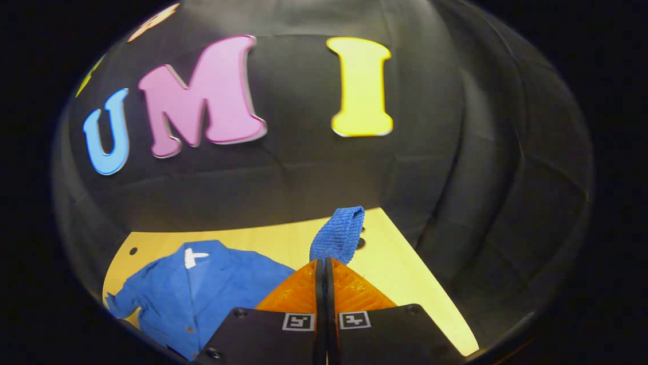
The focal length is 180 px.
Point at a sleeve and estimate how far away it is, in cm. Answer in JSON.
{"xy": [340, 234], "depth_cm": 16.3}
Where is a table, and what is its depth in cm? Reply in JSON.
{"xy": [406, 274], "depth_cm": 37.0}
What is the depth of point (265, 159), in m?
0.453
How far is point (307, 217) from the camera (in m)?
0.613
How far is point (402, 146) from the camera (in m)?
0.504
